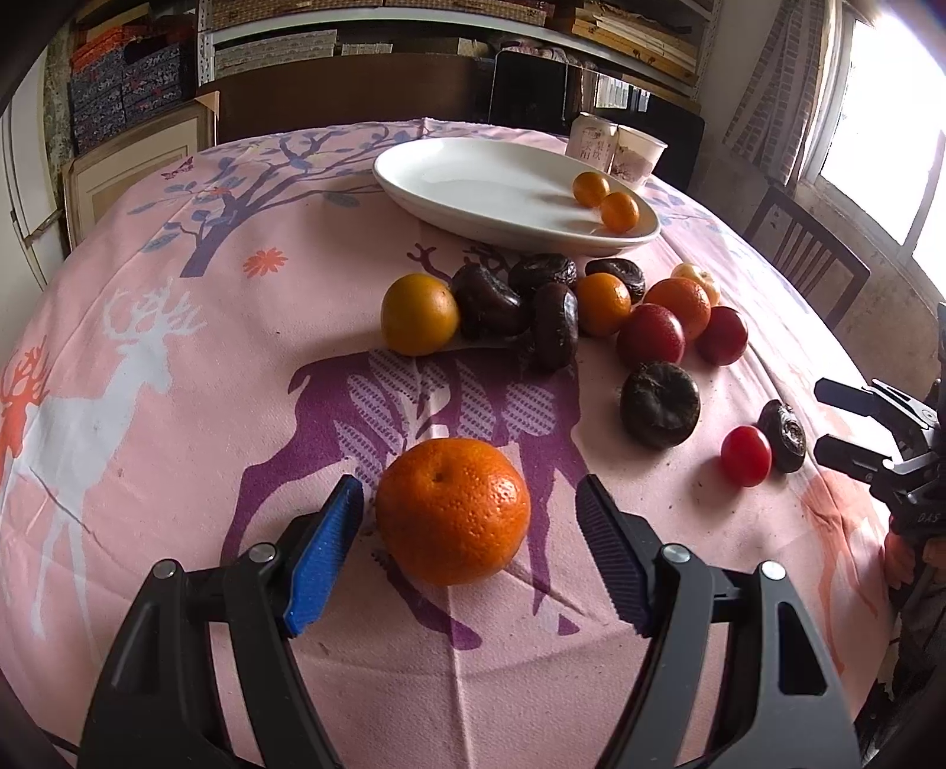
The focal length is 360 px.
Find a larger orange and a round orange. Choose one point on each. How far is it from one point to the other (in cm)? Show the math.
Larger orange: at (451, 503), depth: about 9.0 cm
Round orange: at (684, 297), depth: about 18.1 cm
Difference across the image: about 15.5 cm
Depth difference = 18.1 - 9.0 = 9.1 cm
Total distance = sqrt(difference across the image^2 + depth difference^2) = sqrt(15.5^2 + 9.1^2) = 18.0 cm
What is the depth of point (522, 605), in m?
0.109
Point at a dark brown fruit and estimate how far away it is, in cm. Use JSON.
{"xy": [658, 396], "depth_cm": 15.0}
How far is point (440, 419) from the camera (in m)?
0.153
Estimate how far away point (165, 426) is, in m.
0.125
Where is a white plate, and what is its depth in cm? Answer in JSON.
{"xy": [501, 193], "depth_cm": 30.8}
